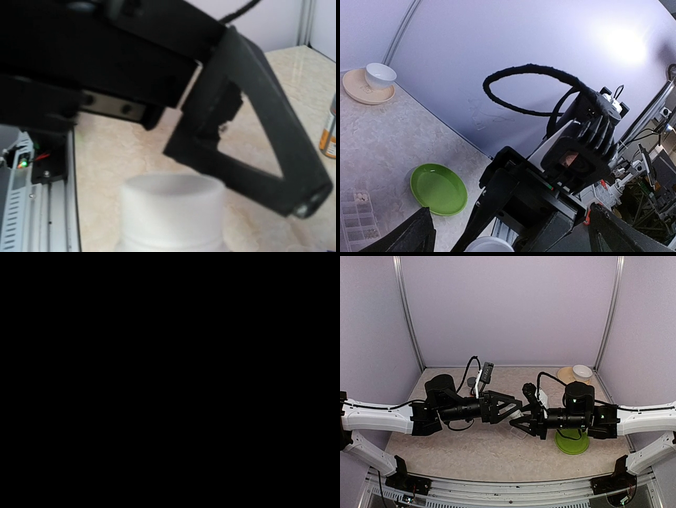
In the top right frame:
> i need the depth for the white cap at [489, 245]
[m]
Roughly 0.085 m.
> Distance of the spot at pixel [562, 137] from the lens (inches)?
About 3.7 in.
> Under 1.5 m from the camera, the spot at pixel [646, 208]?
No.
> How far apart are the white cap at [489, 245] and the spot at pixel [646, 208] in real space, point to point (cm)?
Straight line: 423.8 cm.
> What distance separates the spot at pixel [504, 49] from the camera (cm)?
Depth: 62.6 cm.
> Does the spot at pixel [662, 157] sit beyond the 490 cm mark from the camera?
No.
